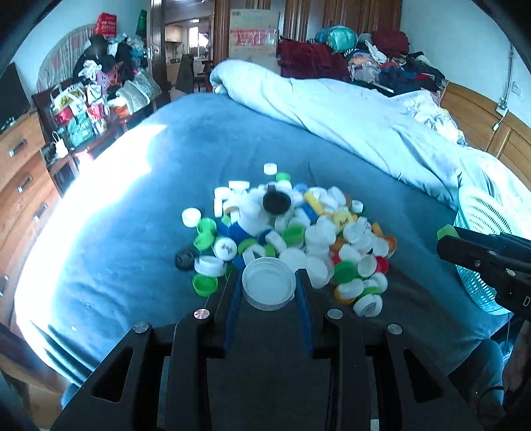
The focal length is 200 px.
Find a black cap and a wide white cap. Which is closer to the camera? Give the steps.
Black cap: at (276, 203), depth ≈ 28.7 cm
Wide white cap: at (269, 287), depth ≈ 10.9 cm
Depths: 10.9 < 28.7
Answer: wide white cap
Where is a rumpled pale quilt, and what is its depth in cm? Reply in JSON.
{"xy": [348, 113], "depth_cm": 71.5}
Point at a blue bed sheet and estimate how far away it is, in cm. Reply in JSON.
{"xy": [133, 232], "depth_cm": 28.2}
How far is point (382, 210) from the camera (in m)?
0.39
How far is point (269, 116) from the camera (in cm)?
73.9
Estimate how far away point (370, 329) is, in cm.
6.8
